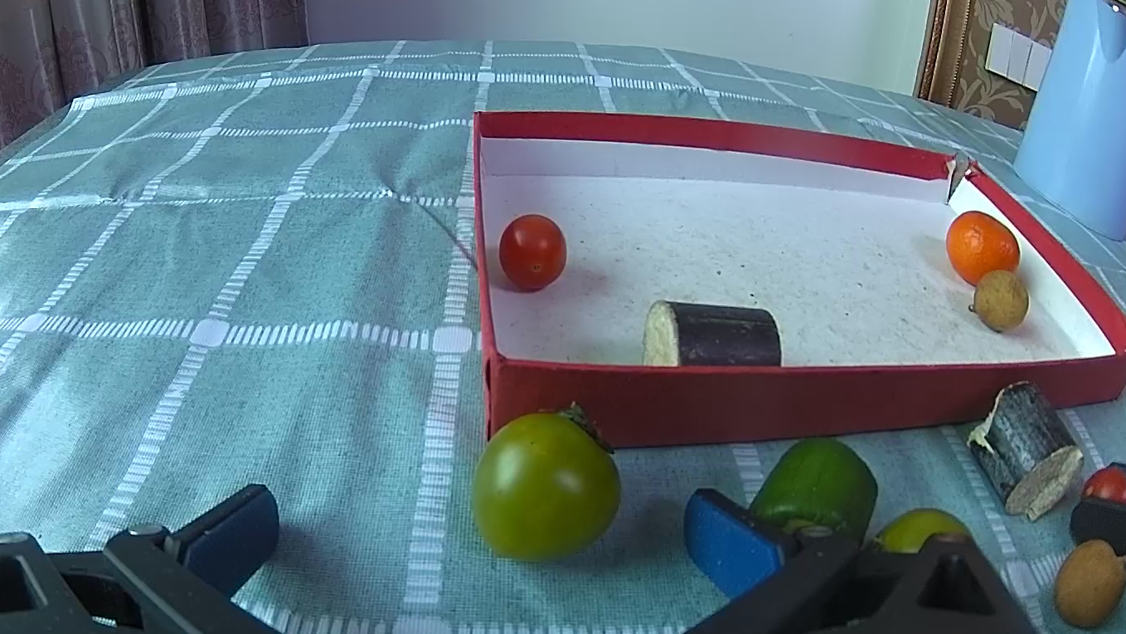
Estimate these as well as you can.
Sweeping your gaze from the left side of the picture, which of the cut green fruit located at (x=820, y=484) or the green tomato located at (x=543, y=480) would you notice earlier?
[1] the green tomato
[2] the cut green fruit
Answer:
1
If I'm looking into the lens and want the cut green fruit located at (x=820, y=484) moved next to the green tomato located at (x=543, y=480), do I move it to my left or right?
[1] right
[2] left
Answer:
1
